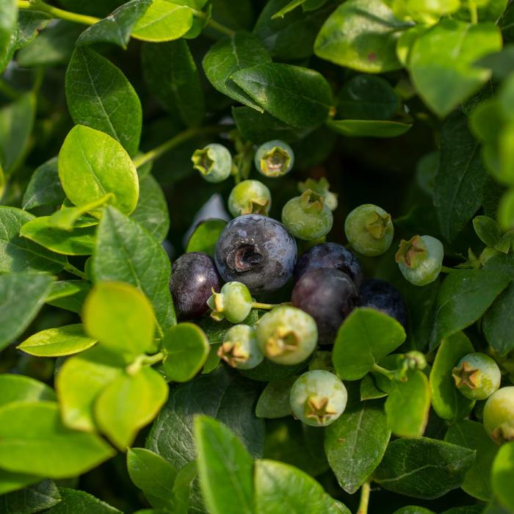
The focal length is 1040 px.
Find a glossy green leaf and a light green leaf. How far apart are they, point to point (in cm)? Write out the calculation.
Glossy green leaf: at (134, 261), depth: about 18.5 cm
Light green leaf: at (97, 169), depth: about 20.2 cm
Difference across the image: about 2.0 cm
Depth difference = 20.2 - 18.5 = 1.7 cm
Distance = sqrt(difference across the image^2 + depth difference^2) = sqrt(2.0^2 + 1.7^2) = 2.6 cm
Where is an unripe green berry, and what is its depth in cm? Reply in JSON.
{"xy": [287, 335], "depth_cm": 18.1}
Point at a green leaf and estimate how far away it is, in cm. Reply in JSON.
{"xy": [457, 177], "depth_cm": 21.0}
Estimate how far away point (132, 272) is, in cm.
18.5
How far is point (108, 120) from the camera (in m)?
0.217
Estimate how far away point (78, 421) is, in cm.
16.8
